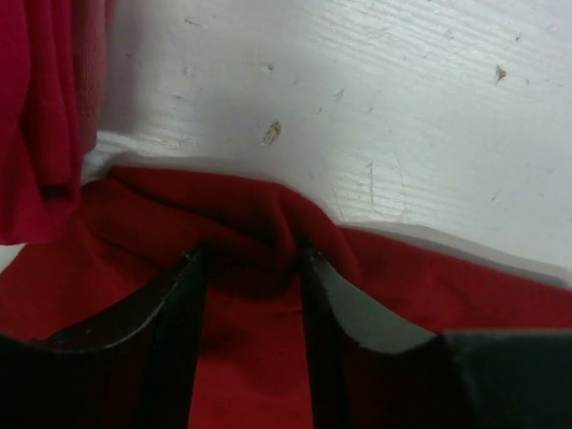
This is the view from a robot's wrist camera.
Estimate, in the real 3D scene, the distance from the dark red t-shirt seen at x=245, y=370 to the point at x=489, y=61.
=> 0.138 metres.
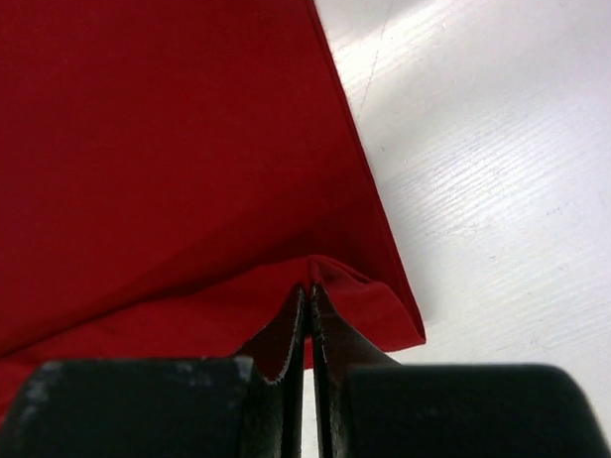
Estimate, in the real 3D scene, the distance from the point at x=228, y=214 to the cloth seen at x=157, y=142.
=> 0.058 metres.
